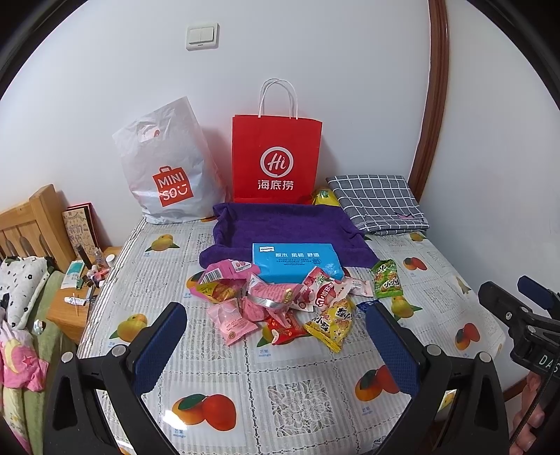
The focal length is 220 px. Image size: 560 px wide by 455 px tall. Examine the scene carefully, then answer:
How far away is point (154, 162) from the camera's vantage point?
424mm

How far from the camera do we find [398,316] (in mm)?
338

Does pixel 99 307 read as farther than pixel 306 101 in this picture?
No

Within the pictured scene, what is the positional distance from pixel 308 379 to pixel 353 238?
35.7 centimetres

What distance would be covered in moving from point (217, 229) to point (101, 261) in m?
0.527

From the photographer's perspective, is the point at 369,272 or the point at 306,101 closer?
the point at 369,272

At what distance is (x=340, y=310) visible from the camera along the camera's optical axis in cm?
28.9

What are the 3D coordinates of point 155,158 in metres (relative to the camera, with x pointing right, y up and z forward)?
(-0.279, 0.195, 0.415)

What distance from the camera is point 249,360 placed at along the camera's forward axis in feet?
0.878

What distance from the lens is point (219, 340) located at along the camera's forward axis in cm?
29.0

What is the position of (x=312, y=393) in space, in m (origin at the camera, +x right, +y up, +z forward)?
(0.048, -0.199, 0.232)

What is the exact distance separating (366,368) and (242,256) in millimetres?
301

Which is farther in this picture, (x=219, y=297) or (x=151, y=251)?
(x=151, y=251)

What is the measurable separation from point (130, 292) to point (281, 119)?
0.505 m

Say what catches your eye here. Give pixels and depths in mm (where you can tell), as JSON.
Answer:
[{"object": "red paper bag", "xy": [277, 159], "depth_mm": 518}, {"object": "purple towel-lined tray", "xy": [284, 227], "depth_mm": 550}, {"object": "table", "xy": [298, 396], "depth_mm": 228}, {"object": "white Miniso bag", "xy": [168, 171], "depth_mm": 451}, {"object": "blue tissue pack", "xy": [296, 260], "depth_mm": 364}, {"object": "nightstand", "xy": [81, 291]}]

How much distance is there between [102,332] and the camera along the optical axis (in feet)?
0.827

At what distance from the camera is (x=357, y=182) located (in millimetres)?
655

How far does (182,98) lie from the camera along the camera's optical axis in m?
0.363
